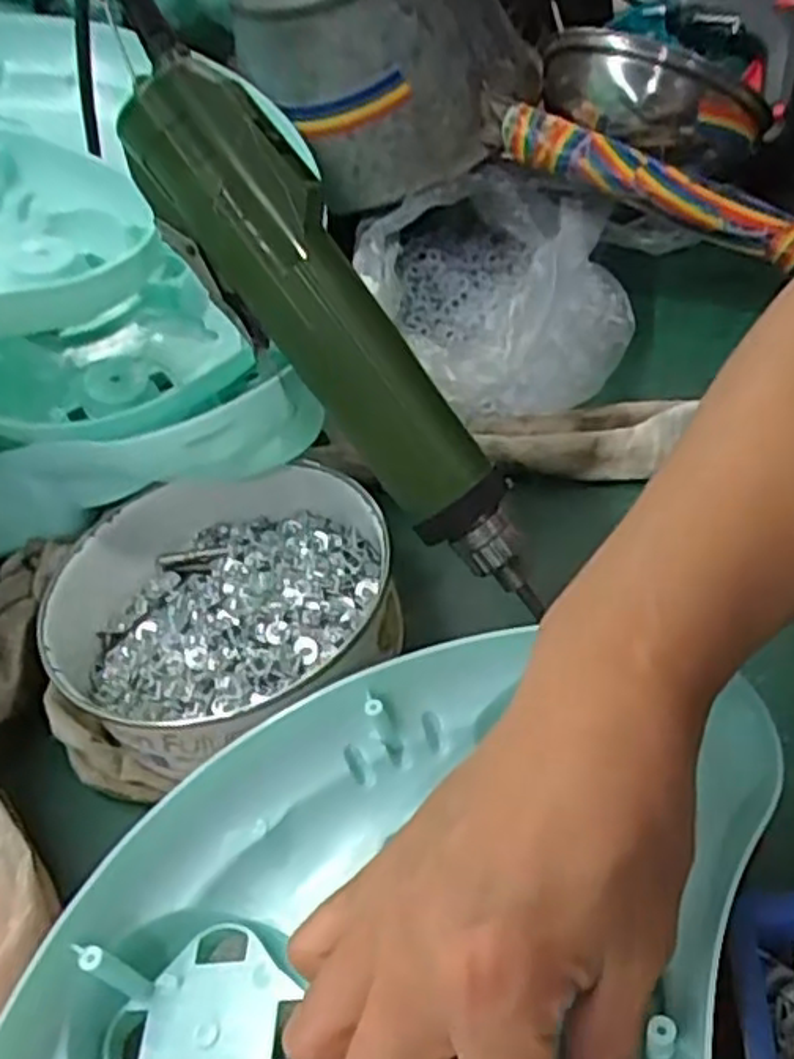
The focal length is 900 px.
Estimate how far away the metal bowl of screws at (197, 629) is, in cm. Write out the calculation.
Edge pixels: (57, 694), (376, 503)
Physical span across the view ~ 15.3 cm
Span in pixels = sqrt((376 - 57)**2 + (694 - 503)**2) = 372 px
Distance from the camera = focal length * physical span / span in pixels = 900 * 15.3 / 372 = 37.0 cm
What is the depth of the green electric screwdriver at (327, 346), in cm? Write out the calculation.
Edge pixels: (127, 99), (542, 610)
Physical span across the view ~ 24.7 cm
Span in pixels = sqrt((542 - 127)**2 + (610 - 99)**2) = 658 px
Distance from the camera = focal length * physical span / span in pixels = 900 * 24.7 / 658 = 33.8 cm
